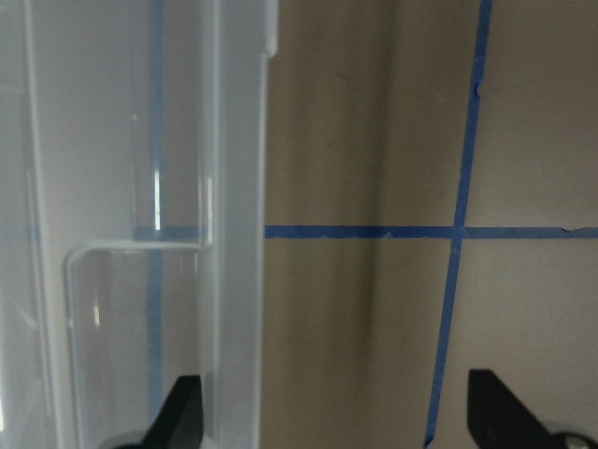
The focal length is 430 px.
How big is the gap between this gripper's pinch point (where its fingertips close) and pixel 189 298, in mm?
181

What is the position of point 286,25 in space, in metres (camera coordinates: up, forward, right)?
(0.135, 0.295, -0.010)

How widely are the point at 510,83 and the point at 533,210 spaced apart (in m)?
0.108

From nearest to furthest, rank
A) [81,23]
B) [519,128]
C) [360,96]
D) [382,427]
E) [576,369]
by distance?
[81,23], [360,96], [519,128], [382,427], [576,369]

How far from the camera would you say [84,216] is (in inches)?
11.46

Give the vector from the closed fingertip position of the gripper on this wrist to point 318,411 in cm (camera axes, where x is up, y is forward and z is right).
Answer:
(-9.9, 20.4, 0.3)

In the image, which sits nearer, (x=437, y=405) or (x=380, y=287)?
(x=380, y=287)

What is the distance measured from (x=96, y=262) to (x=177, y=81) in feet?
0.438

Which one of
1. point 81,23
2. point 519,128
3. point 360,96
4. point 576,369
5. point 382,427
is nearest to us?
point 81,23

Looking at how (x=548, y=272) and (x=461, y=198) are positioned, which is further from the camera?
(x=548, y=272)

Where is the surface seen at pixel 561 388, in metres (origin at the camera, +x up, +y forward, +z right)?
(-0.159, 0.420, 0.253)

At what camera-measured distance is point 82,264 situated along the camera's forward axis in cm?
29.5

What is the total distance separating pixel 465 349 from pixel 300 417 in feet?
0.513

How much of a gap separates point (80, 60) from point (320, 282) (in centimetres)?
22.4

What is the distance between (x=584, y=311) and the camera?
406mm

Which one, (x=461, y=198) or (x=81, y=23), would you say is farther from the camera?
(x=461, y=198)

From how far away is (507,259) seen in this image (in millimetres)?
375

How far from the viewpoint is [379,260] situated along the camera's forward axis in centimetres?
34.8

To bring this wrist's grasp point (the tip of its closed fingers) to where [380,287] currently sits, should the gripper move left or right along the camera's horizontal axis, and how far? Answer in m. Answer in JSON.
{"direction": "right", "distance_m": 0.053}

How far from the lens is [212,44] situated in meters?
0.287

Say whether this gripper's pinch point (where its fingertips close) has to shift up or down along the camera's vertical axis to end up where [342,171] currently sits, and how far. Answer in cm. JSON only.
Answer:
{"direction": "up", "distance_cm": 9.7}

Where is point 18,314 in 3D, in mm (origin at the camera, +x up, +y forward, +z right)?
(-60, 287, -188)

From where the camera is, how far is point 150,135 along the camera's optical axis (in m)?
0.290

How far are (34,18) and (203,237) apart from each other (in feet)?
0.557

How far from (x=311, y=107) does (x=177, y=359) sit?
209 mm

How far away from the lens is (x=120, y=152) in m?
0.288

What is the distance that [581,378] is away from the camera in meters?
0.423
